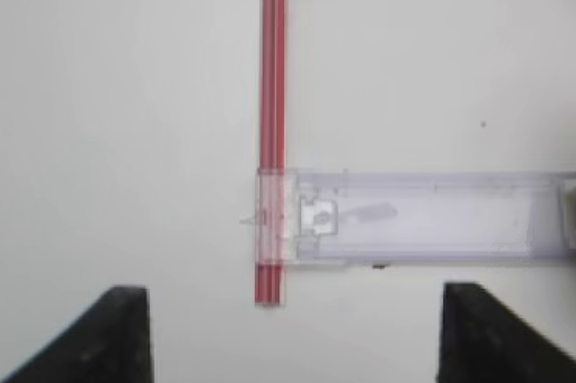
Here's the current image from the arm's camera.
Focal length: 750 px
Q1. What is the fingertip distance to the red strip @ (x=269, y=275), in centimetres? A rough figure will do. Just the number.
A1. 18

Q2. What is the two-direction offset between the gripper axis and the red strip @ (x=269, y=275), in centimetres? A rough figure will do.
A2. left: 1, then down: 8

